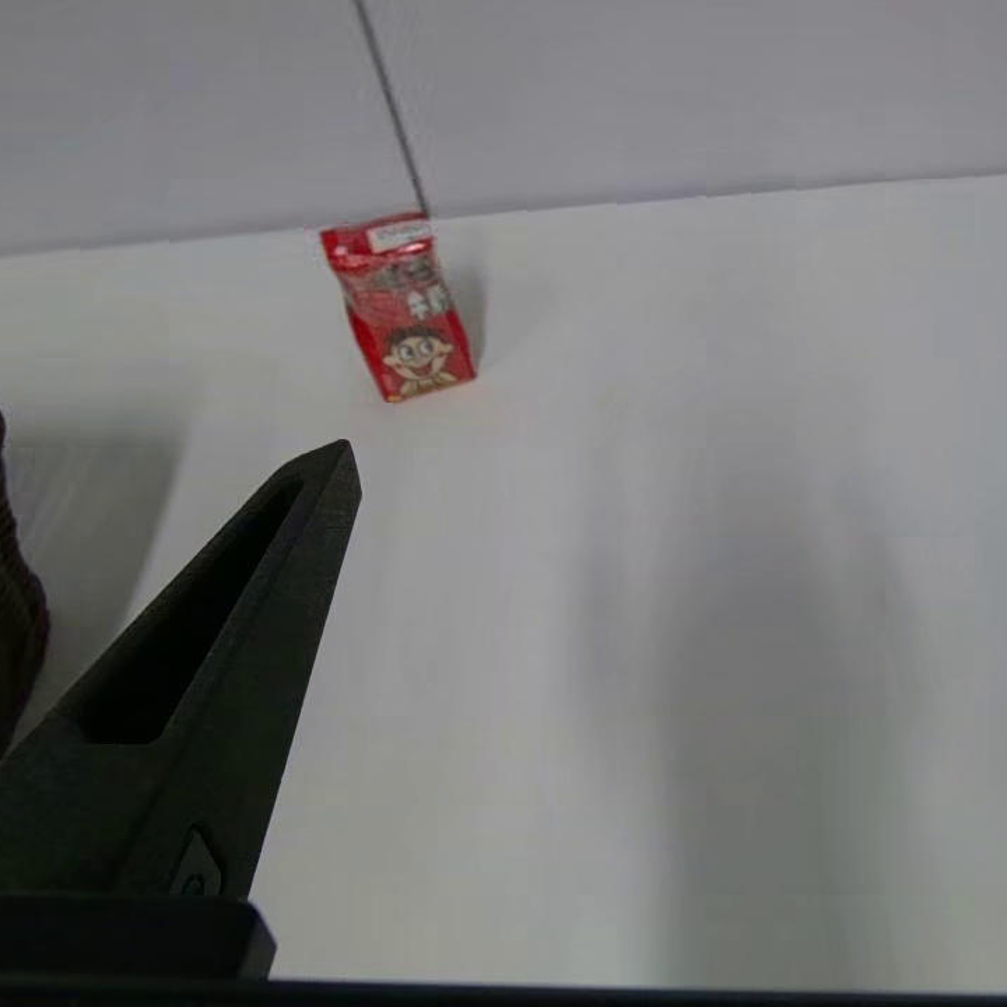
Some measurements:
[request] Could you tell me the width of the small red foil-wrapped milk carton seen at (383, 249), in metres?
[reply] Something like 0.045 m.
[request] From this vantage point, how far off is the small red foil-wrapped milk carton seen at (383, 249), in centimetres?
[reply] The camera is 37.5 cm from the small red foil-wrapped milk carton seen at (383, 249).
